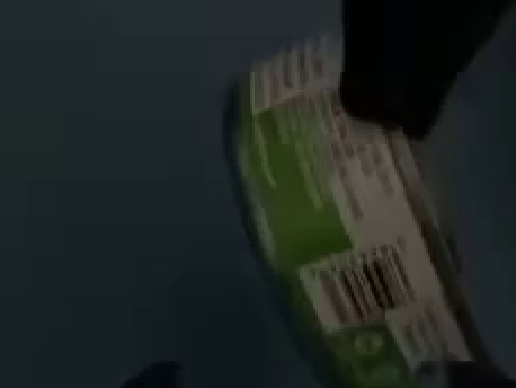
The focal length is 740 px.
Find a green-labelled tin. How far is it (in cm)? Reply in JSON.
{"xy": [339, 215], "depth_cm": 12.8}
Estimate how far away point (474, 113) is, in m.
0.31
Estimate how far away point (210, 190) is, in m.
0.24
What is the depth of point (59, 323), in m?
0.20
